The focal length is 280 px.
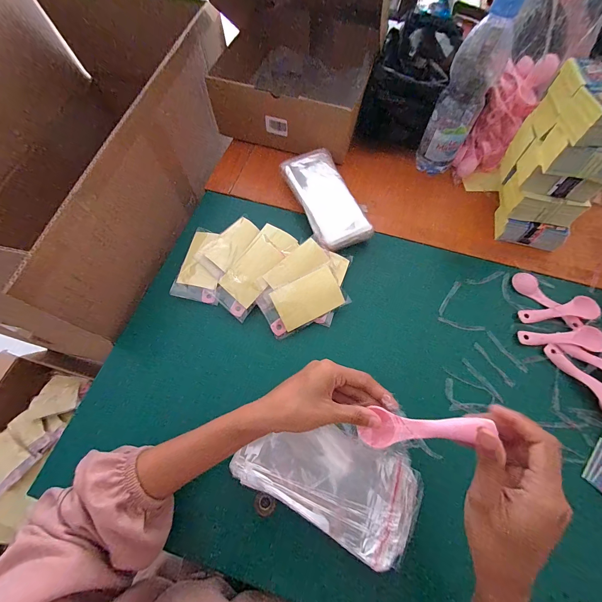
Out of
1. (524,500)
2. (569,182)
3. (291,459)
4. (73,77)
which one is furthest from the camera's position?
(73,77)

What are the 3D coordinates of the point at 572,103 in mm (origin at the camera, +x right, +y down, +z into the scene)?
(339, -246, 354)

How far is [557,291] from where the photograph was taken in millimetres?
432

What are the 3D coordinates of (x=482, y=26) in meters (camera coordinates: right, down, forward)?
(0.226, -0.342, 0.354)

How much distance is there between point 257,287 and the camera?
1.317 feet

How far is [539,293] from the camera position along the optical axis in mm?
429

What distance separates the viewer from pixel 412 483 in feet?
1.013

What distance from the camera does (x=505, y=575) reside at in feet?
0.625

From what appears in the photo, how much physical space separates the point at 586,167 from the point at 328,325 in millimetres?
389

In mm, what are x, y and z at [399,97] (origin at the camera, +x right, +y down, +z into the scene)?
(172, -353, 493)

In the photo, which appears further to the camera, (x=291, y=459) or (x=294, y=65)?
(x=294, y=65)

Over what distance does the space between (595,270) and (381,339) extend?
1.202ft

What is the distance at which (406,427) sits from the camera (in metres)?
0.253

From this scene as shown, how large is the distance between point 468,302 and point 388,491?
285 mm

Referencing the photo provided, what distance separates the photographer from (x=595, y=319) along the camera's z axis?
40.6cm

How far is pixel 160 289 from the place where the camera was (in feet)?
1.353

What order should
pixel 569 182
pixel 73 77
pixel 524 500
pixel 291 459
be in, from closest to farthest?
1. pixel 524 500
2. pixel 291 459
3. pixel 569 182
4. pixel 73 77

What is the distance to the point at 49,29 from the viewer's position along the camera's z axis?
0.569 metres

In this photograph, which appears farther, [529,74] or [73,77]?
[73,77]

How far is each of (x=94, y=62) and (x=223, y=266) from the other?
63.4 cm

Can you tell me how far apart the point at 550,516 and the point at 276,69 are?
784 millimetres

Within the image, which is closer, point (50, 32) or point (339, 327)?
point (339, 327)

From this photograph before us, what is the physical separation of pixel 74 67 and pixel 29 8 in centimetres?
10.6
